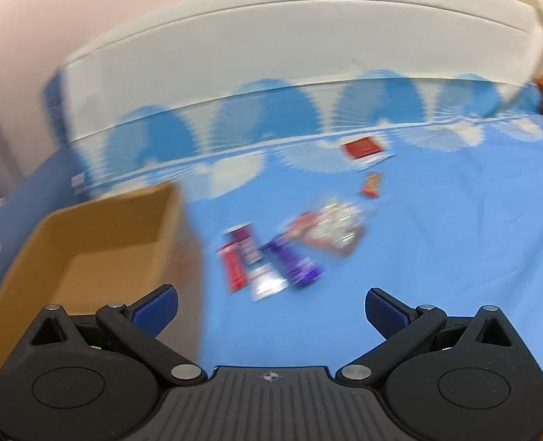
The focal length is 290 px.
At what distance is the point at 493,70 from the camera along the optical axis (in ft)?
1.944

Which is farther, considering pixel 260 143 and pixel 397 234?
pixel 260 143

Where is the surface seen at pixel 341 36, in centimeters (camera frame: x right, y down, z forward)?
(16.9, -44.5, 57.9)

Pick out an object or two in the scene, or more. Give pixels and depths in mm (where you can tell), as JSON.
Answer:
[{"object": "clear bag", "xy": [333, 226]}, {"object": "purple bar", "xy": [294, 267], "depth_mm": 384}, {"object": "box", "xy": [93, 217], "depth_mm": 431}, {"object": "red bar", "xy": [232, 267], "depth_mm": 430}, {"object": "small orange wrapper", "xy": [372, 184], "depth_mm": 517}, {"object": "red packet", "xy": [363, 147], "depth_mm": 625}]

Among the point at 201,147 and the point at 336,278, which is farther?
the point at 201,147

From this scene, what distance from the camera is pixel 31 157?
832 millimetres

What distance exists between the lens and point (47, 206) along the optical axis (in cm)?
50.0

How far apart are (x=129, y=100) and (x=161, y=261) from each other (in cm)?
52.9

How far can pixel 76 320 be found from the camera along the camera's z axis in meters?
0.078

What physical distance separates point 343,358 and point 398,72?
2.214 feet

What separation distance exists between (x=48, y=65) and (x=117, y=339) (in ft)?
3.497

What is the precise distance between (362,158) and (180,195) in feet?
1.303

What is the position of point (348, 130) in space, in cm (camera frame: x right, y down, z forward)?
(19.3, -22.7, 68.9)

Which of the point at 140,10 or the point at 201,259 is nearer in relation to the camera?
the point at 201,259

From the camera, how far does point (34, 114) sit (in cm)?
73.5

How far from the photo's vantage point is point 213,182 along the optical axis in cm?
63.8

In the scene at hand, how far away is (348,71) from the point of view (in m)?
0.622

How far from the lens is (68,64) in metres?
0.547
